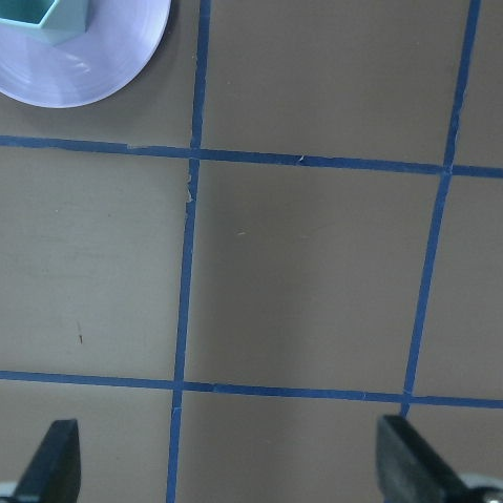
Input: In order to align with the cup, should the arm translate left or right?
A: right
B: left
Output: B
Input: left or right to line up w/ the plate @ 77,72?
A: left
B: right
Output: A
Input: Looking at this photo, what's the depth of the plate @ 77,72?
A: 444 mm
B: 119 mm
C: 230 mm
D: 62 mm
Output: A
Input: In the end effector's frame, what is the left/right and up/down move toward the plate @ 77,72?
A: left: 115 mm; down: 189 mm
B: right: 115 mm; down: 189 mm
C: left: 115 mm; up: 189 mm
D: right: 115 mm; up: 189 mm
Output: C
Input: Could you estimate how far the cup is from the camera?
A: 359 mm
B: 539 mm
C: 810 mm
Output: A
